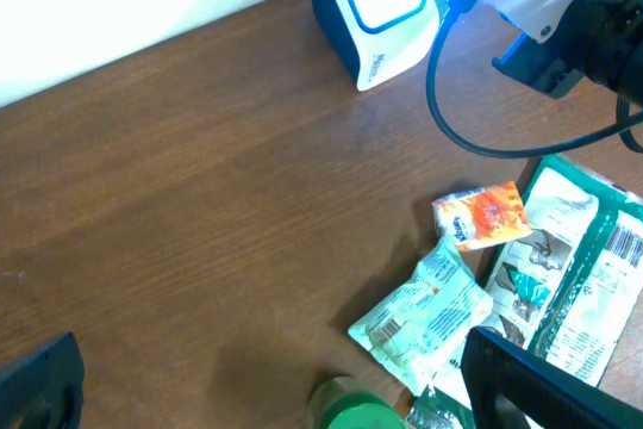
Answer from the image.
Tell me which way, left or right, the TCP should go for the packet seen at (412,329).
right

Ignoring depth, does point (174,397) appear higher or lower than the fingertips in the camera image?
lower

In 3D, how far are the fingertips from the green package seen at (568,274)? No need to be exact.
0.39 m

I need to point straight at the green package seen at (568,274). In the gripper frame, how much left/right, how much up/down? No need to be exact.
right: 0.28 m, down: 0.14 m

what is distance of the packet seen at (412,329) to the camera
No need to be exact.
0.34 m

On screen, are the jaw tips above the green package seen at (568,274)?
no

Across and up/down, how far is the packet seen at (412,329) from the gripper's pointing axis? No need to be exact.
right: 0.12 m, down: 0.17 m

